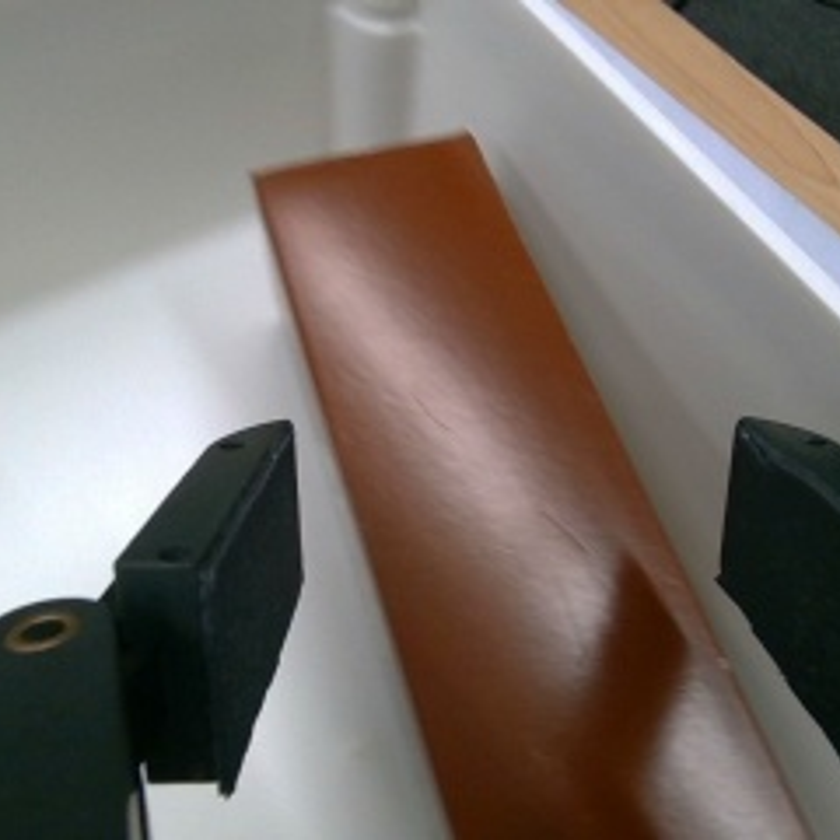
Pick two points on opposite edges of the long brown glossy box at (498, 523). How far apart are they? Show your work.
Real size ≈ 4.7 cm
Endpoints: (376, 582), (629, 461)
Apparent size = √((629 - 376)² + (582 - 461)²) = 280 px
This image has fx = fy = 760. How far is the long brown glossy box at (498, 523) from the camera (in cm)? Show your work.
Depth = focal length × real size / apparent size = 760 × 4.7 / 280 = 12.8 cm
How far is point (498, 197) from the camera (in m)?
0.156
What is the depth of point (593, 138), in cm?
14.7
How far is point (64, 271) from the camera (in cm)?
19.4
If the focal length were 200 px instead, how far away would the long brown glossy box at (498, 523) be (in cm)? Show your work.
Depth = focal length × real size / apparent size = 200 × 4.7 / 280 = 3.4 cm
